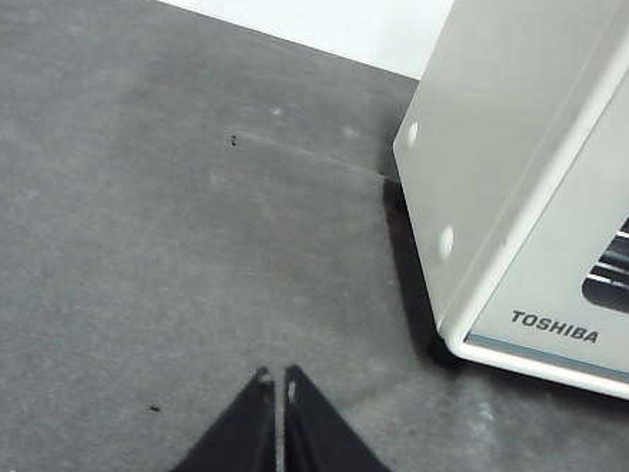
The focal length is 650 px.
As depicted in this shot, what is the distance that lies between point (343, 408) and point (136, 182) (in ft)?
0.603

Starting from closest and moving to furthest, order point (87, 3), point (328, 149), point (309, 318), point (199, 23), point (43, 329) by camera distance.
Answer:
point (43, 329) → point (309, 318) → point (328, 149) → point (87, 3) → point (199, 23)

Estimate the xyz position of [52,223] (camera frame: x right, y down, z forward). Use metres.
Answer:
(-0.132, -0.006, 0.321)

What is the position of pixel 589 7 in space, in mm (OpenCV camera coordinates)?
(99, -83, 241)

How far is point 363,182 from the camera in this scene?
469 millimetres

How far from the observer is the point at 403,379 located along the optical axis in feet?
1.020

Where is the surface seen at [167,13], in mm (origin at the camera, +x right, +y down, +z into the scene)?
(-146, -222, 640)

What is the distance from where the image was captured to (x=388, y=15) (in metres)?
0.662

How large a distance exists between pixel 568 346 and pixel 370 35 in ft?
1.514

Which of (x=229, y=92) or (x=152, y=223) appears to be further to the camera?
(x=229, y=92)

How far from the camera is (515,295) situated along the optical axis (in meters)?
0.278

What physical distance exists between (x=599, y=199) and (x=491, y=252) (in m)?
0.045

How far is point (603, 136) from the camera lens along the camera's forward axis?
236 mm

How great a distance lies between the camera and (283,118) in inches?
20.47

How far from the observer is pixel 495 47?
0.316 m

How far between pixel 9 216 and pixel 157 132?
0.465ft

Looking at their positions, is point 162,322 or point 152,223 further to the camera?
point 152,223

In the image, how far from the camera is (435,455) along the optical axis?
0.916 feet

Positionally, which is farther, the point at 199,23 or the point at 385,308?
the point at 199,23

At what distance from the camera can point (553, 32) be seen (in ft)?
0.860

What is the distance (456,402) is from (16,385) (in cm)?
19.3

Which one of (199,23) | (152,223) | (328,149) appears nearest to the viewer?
(152,223)

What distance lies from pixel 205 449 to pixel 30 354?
0.633 ft
